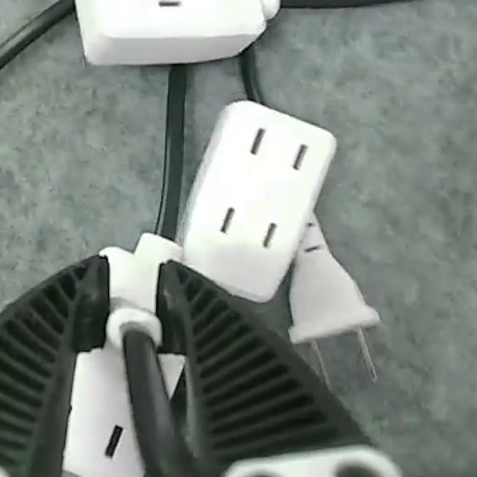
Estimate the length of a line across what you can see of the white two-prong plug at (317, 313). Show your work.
Real size ~ 2.2 cm
Endpoints: (289, 331), (358, 287)
Size in the image = sqrt((358 - 289)**2 + (331 - 287)**2) = 82 px
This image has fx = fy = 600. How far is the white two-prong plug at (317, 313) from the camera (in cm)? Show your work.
Depth = focal length * real size / size in the image = 600 * 2.2 / 82 = 16.1 cm
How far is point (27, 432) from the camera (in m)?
0.084
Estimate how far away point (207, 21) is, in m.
0.167
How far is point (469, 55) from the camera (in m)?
0.200
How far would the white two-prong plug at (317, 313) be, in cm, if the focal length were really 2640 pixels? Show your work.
Depth = focal length * real size / size in the image = 2640 * 2.2 / 82 = 70.8 cm
